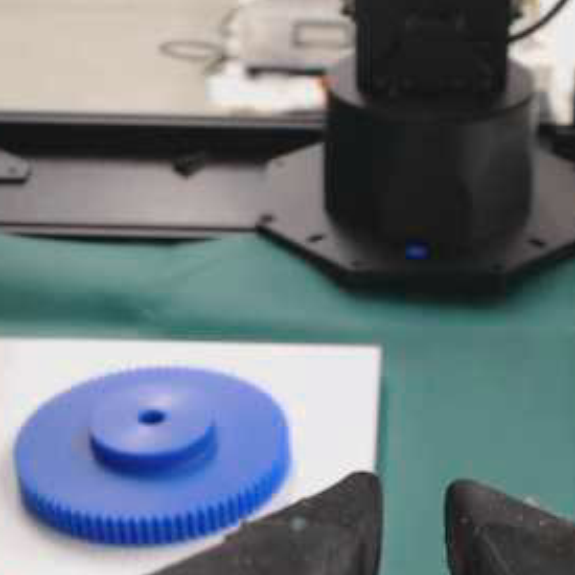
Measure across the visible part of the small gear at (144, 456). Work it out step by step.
Real size ≈ 12.3 cm
Edges: (15, 456), (289, 456)
Apparent size = 289 − 15 = 274 px
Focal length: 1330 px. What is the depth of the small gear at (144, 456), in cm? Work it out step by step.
Depth = focal length × real size ÷ apparent size = 1330 × 12.3 ÷ 274 = 59.7 cm
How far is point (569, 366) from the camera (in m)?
0.696
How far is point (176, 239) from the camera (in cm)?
81.6
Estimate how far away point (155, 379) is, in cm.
64.1
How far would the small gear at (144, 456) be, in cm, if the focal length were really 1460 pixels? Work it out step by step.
Depth = focal length × real size ÷ apparent size = 1460 × 12.3 ÷ 274 = 65.5 cm
